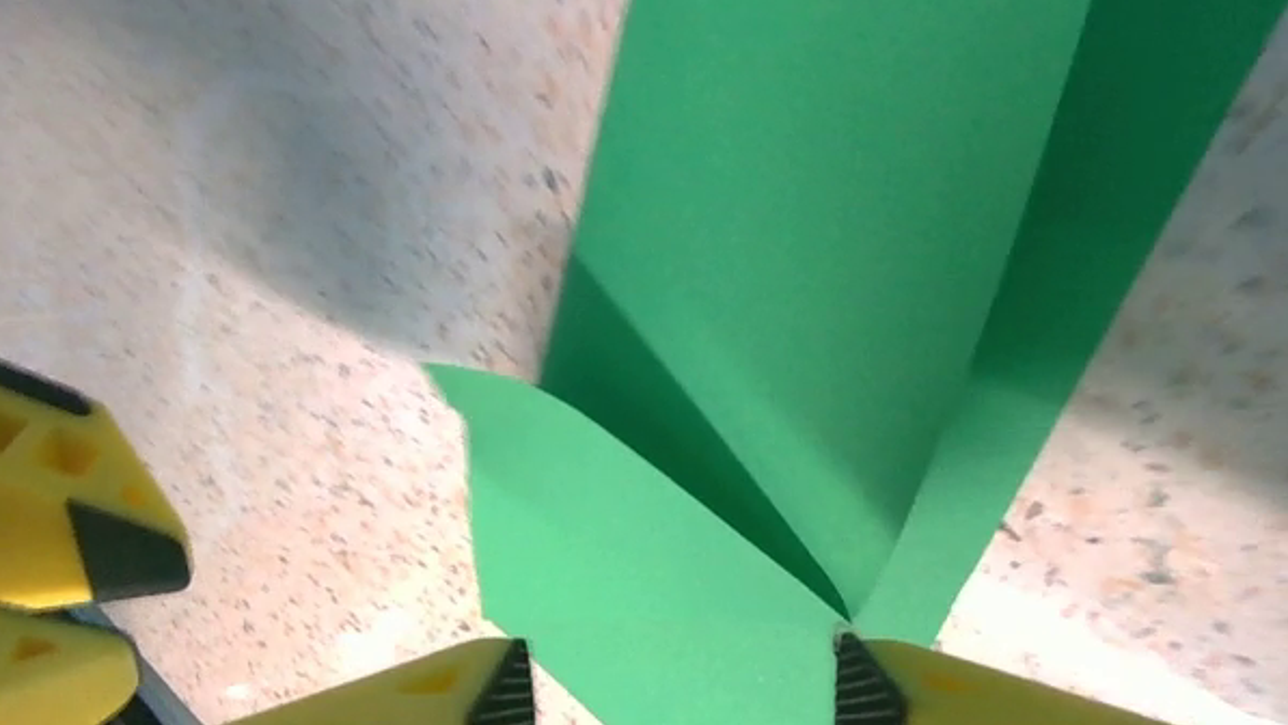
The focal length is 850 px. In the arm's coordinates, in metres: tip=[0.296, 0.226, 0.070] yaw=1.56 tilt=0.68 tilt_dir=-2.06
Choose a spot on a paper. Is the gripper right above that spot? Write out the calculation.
Paper: at (844, 208)
Spot straight below the gripper: (897, 522)
Offset right in the image ≈ -0.010 m
Offset up in the image ≈ 0.052 m
Image right, in the arm's axes = (cos(yaw), sin(yaw)) = (cos(1.56), sin(1.56)) = (0.011, 1.000)
Image up, in the arm's axes = (-sin(yaw), cos(yaw)) = (-1.000, 0.011)
Move = offset right × image right + offset up × image up = -0.010 × (0.011, 1.000) + 0.052 × (-1.000, 0.011) = (-0.052, -0.009) m
Target = tip + move = (0.296, 0.226) + (-0.052, -0.009) = (0.244, 0.217) m
Distance to move = √((-0.052)² + (-0.009)²) = 0.053 m
Lined up (within 0.02 m)? 0.053 ≥ 0.02, so no
